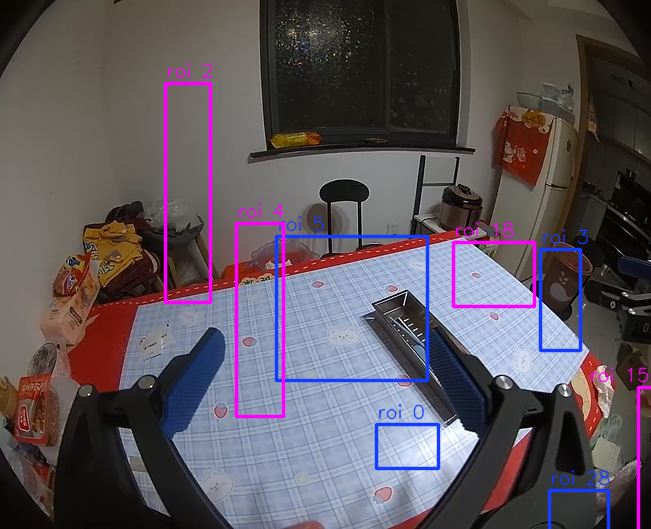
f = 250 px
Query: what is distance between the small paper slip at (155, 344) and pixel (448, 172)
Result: 192.6 centimetres
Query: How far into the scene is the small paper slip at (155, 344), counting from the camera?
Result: 44.4 centimetres
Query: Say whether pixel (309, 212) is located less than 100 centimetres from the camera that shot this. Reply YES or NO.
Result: NO
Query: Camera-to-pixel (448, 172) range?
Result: 160.6 centimetres
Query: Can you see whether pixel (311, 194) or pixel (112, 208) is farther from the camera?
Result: pixel (311, 194)
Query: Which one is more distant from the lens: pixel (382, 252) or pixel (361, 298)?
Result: pixel (382, 252)
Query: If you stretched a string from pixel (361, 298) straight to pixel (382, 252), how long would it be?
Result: 21.2 centimetres
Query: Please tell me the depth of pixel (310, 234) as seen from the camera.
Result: 151.4 centimetres
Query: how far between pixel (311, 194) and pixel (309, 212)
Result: 11.1 centimetres
